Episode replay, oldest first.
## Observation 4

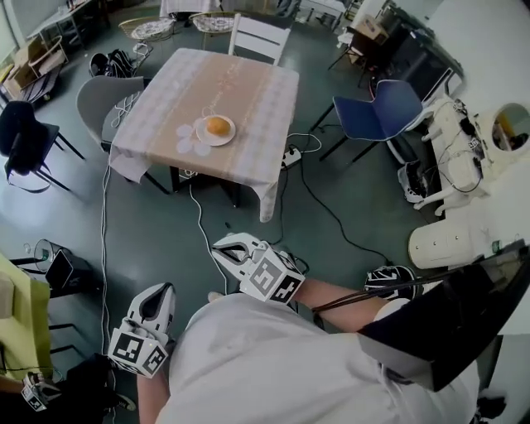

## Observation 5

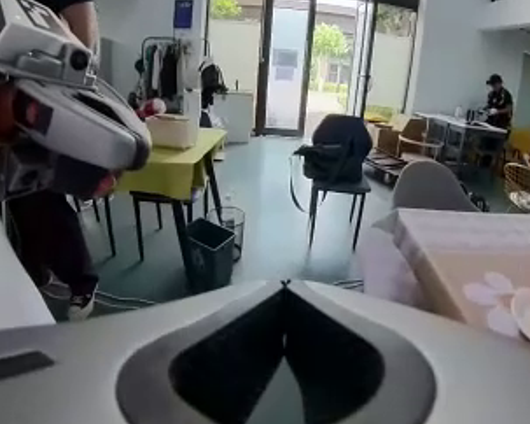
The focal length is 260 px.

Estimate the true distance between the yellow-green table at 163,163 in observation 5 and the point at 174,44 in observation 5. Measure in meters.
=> Approx. 3.10 m.
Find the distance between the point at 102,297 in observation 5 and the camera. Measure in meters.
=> Approx. 1.29 m.
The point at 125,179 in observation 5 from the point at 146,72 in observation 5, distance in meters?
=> Approx. 3.08 m.
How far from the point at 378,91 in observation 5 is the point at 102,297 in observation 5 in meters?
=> Approx. 4.42 m.
